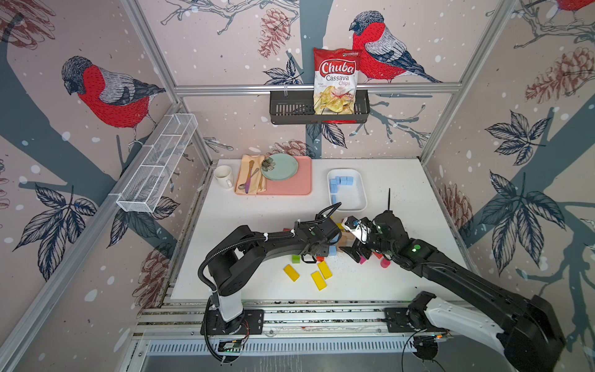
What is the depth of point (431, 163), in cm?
121.5
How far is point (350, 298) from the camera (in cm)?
79.8
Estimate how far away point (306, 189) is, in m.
1.090
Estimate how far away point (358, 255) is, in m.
0.712
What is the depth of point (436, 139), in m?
1.141
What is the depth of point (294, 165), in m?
1.180
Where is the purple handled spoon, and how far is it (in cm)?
(247, 186), 110.6 cm
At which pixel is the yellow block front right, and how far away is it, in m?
(327, 273), 0.843 m
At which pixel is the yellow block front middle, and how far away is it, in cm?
(320, 282), 82.6 cm
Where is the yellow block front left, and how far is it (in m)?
(294, 276), 0.837 m
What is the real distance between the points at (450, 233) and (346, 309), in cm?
55.2
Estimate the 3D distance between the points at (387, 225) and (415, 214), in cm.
50.5
